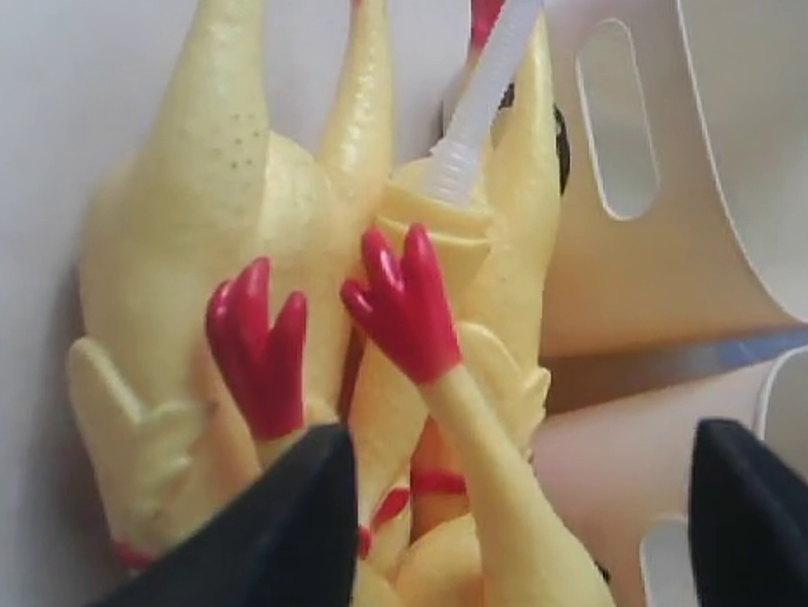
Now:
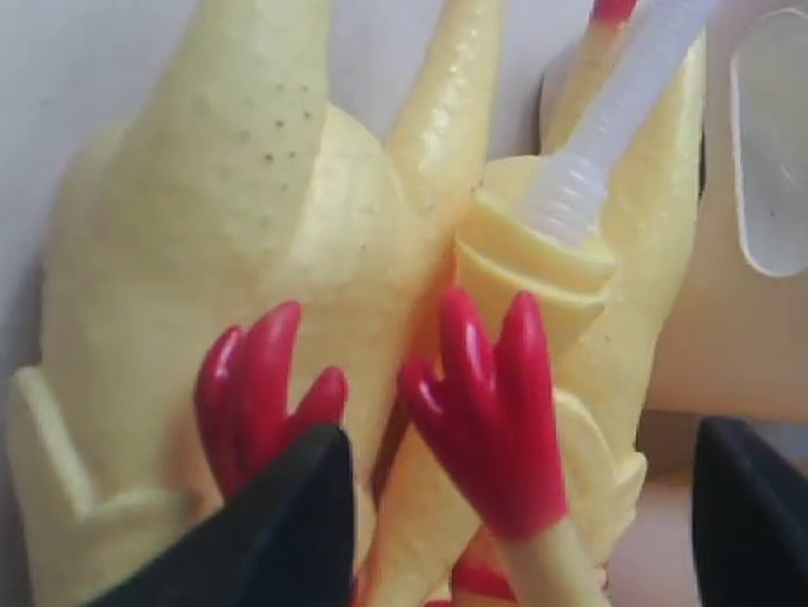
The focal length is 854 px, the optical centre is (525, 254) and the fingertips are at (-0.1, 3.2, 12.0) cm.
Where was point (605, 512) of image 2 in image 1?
[520, 410]
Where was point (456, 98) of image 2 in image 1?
[363, 116]
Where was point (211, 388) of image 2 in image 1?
[215, 322]
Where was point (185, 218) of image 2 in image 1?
[183, 210]
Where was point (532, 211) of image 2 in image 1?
[426, 185]
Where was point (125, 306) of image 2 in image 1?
[150, 276]
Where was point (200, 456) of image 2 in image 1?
[214, 371]
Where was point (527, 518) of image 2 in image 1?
[433, 366]
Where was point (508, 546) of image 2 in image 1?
[427, 388]
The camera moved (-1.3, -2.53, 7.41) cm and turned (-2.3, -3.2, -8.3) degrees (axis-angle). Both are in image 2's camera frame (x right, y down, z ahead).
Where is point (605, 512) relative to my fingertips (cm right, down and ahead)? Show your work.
Same point in image 1: (520, 410)
Lens distortion: small
Without the rotation = (520, 410) rotated by (2.3, 3.2, 8.3) degrees = (548, 376)
Shift in y = 376 - 512 = -136 px
Pixels from centre = 376 - 254 = 122 px
Depth = (focal length * move down - pixels from centre * move ahead) / shift = (854 * (-2.53) - 122 * 7.41) / (-136) = (-2160.62 - 904.02) / (-136) = -3064.64 / (-136) = 22.5 cm
Right of the camera = (x - centre x) * depth / focal length = (605 - 525) * 22.5 / 854 = 2.1 cm
Down from the camera = (y - centre y) * depth / focal length = (512 - 254) * 22.5 / 854 = 6.8 cm
Offset = (right, down, depth) - fingertips = (2.1, 6.8, 22.5) - (-0.1, 3.2, 12.0) = (2.2, 3.6, 10.5) cm
Between the fingers? no
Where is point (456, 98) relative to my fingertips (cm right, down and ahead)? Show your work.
Same point in image 1: (363, 116)
Lens distortion: small
Without the rotation = (363, 116) rotated by (2.3, 3.2, 8.3) degrees = (435, 63)
Shift in y = 63 - 98 = -35 px
Pixels from centre = 63 - 254 = -191 px
Depth = (focal length * move down - pixels from centre * move ahead) / shift = (854 * (-2.53) - (-191) * 7.41) / (-35) = (-2160.62 - (-1415.31)) / (-35) = -745.31 / (-35) = 21.3 cm
Right of the camera = (x - centre x) * depth / focal length = (456 - 525) * 21.3 / 854 = -1.7 cm
Down from the camera = (y - centre y) * depth / focal length = (98 - 254) * 21.3 / 854 = -3.9 cm
Offset = (right, down, depth) - fingertips = (-1.7, -3.9, 21.3) - (-0.1, 3.2, 12.0) = (-1.6, -7.1, 9.3) cm
Between the fingers? no
